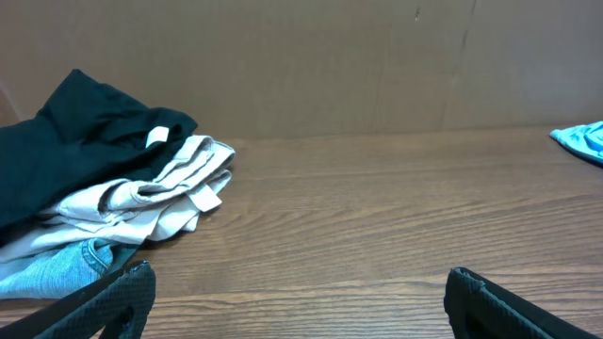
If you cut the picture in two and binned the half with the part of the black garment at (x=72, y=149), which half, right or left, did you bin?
Left
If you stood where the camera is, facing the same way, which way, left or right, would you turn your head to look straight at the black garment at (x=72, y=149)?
Left
